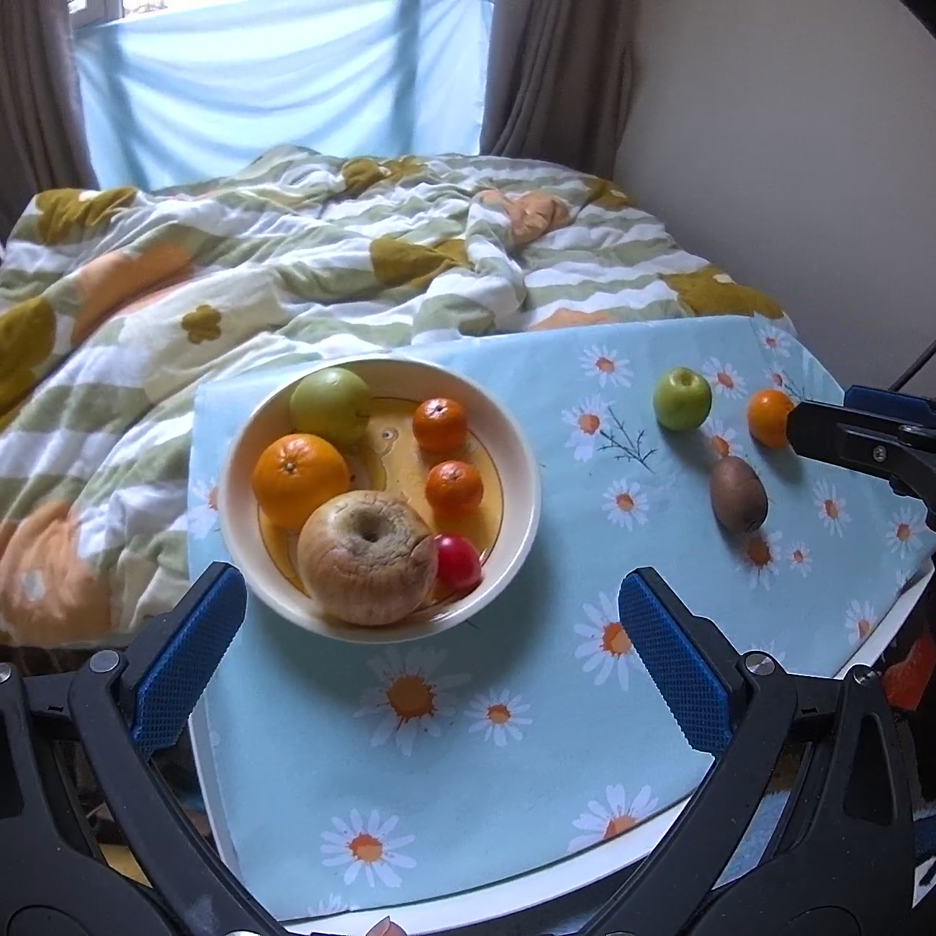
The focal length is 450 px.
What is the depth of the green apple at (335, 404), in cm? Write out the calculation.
Physical span ~ 5.2 cm
Endpoints: (294, 391), (369, 416)
Span in the image = sqrt((369 - 294)**2 + (416 - 391)**2) = 79 px
Distance from the camera = focal length * physical span / span in the image = 450 * 5.2 / 79 = 29.6 cm
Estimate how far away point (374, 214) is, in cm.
89.1
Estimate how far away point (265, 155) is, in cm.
99.9
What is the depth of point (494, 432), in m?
0.30
